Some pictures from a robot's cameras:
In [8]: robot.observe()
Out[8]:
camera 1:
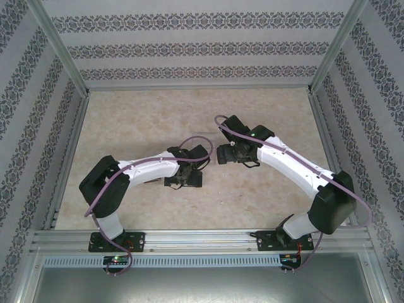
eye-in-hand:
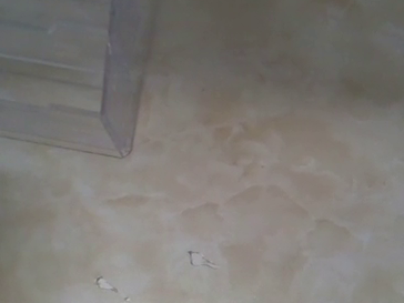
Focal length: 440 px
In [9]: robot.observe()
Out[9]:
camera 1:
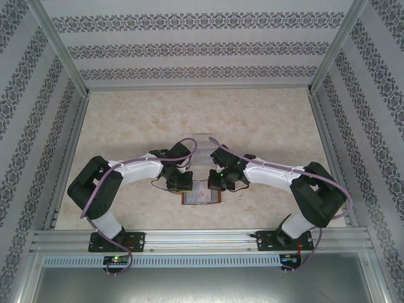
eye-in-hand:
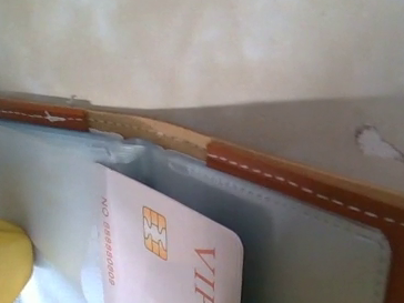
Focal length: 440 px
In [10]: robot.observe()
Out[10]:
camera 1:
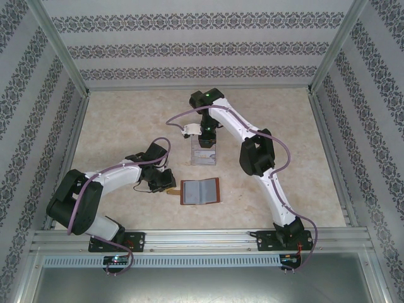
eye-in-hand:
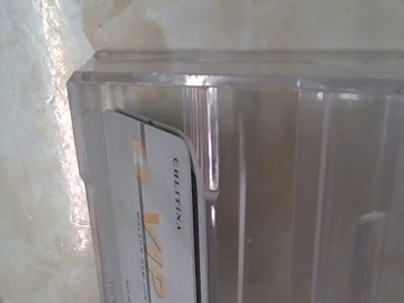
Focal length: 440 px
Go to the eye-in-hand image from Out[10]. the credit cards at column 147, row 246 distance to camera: 12 cm
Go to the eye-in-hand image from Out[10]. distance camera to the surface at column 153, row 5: 13 cm
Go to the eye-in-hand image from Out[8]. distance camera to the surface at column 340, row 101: 22 cm
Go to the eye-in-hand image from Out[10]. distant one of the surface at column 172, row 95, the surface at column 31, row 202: the surface at column 31, row 202
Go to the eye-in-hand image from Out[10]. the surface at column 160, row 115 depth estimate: 14 cm
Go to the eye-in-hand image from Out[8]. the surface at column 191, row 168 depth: 23 cm
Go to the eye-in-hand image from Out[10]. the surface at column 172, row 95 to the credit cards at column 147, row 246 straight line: 5 cm
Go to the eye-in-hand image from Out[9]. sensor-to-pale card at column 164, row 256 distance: 10 cm
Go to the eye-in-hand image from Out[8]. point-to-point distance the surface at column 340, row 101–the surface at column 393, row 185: 5 cm
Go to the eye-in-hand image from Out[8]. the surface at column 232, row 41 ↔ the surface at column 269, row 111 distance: 4 cm
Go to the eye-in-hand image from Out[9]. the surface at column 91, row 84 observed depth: 12 cm
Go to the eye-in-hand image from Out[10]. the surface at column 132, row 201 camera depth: 13 cm
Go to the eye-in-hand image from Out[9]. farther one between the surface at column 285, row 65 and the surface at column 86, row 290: the surface at column 86, row 290
